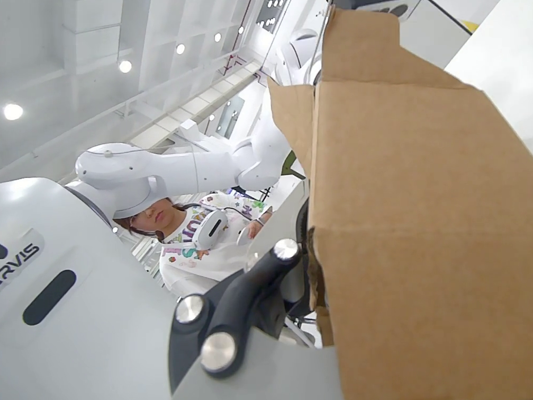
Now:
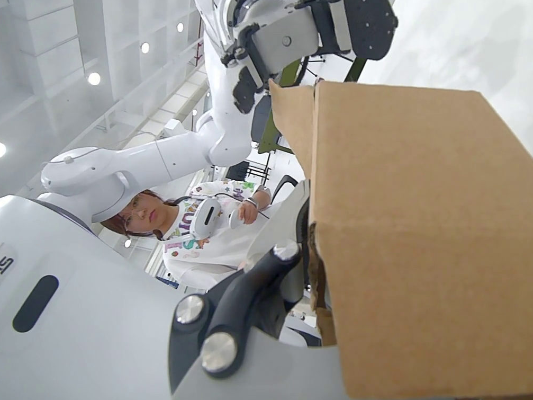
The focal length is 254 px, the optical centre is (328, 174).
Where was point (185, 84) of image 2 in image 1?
[209, 90]
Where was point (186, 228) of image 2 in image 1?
[189, 236]
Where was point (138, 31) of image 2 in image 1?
[177, 32]
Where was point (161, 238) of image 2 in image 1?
[162, 240]
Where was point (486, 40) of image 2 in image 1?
out of view
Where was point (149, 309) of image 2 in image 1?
[154, 321]
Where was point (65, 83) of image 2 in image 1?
[97, 65]
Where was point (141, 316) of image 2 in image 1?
[145, 327]
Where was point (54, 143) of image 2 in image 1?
[70, 118]
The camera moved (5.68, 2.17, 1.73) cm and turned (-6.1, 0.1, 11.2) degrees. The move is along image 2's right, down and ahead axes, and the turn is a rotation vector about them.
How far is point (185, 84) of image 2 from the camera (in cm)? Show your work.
In image 1: (209, 90)
Lens distortion: small
Without the rotation = (209, 90) rotated by (6.1, -0.1, -11.2) degrees = (187, 85)
Disparity in x = 187 - 185 = 2 px, too small to triangulate
Estimated depth: about 598.8 cm
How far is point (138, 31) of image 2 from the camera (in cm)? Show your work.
In image 1: (177, 32)
Lens distortion: too large to triangulate
Estimated depth: about 455.7 cm
